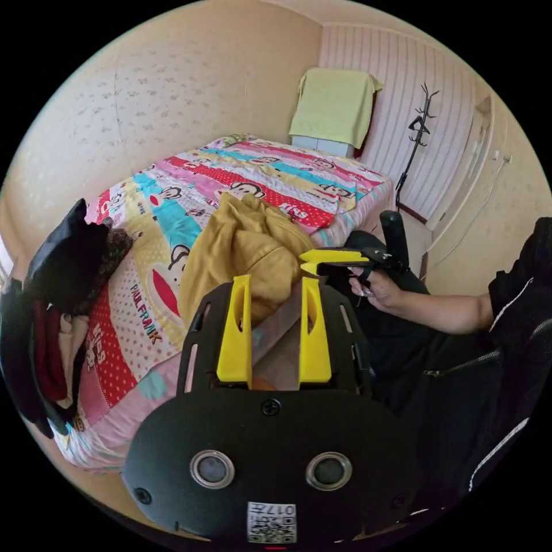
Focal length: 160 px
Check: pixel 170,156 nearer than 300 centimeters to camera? Yep
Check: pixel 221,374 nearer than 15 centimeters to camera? Yep
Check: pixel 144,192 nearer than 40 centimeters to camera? Nope
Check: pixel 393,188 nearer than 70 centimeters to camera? Nope
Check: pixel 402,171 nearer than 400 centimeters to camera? Yep
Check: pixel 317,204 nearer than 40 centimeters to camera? Nope
